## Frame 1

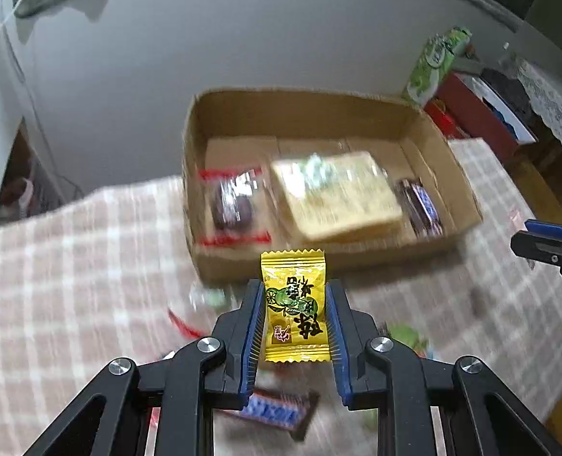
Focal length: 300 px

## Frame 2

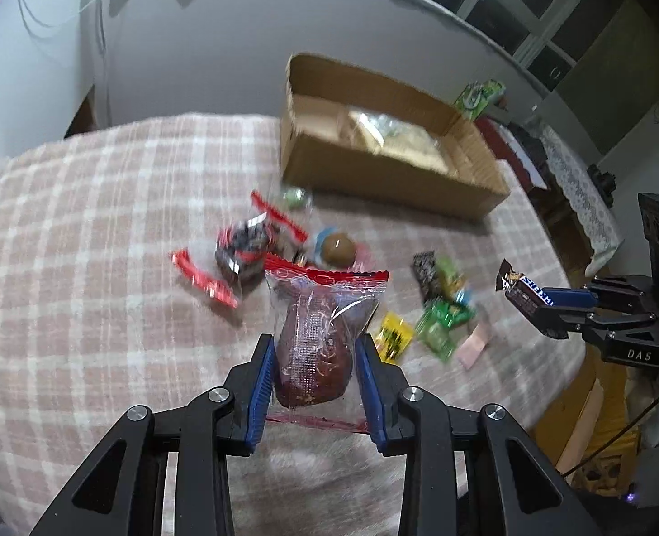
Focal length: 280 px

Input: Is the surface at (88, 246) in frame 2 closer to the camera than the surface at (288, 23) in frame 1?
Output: Yes
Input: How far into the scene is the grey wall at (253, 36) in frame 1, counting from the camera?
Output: 55.5 cm
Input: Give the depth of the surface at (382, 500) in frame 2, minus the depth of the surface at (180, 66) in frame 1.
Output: -40.9 cm
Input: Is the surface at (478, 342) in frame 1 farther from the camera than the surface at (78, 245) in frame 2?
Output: Yes
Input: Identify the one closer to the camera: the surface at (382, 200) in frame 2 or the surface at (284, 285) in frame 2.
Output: The surface at (284, 285) in frame 2
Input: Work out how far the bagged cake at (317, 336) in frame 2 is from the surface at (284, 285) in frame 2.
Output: 2.5 cm
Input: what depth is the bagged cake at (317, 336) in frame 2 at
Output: 10.7 cm
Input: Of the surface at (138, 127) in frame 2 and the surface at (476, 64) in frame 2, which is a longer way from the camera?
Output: The surface at (476, 64) in frame 2
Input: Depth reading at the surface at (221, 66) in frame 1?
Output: 59.7 cm
